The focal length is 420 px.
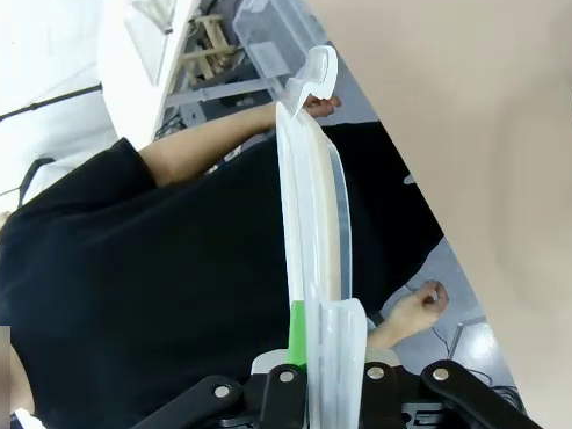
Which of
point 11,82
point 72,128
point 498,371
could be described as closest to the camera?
point 498,371

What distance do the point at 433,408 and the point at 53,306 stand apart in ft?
1.614

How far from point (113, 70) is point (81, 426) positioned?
132.8 cm

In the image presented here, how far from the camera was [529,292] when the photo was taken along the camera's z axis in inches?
16.62

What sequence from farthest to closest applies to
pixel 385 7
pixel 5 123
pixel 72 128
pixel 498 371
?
pixel 72 128 > pixel 5 123 > pixel 498 371 > pixel 385 7

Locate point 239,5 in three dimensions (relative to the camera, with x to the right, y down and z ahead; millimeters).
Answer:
(-249, -1074, 1971)

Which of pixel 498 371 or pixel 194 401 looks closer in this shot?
pixel 194 401

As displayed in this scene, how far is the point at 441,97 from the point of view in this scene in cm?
43.2

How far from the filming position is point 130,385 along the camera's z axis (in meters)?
0.462

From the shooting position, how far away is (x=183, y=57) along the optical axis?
228.5cm

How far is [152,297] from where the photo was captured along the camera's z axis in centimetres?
49.2

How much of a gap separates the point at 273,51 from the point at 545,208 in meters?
1.675

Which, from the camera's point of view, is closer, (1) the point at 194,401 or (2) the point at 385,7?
(1) the point at 194,401

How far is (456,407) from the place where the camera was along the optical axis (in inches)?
3.52

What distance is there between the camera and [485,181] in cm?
42.5

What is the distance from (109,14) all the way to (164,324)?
49.03 inches

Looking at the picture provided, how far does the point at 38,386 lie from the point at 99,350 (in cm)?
10.6

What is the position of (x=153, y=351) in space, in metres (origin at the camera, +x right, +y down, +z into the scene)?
(-0.162, 0.167, 0.477)

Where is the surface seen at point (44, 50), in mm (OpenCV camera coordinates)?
(-1191, -794, 1712)

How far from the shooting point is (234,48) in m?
2.114

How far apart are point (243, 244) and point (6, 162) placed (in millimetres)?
2368

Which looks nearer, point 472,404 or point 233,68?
point 472,404

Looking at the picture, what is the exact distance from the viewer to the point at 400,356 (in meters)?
2.069
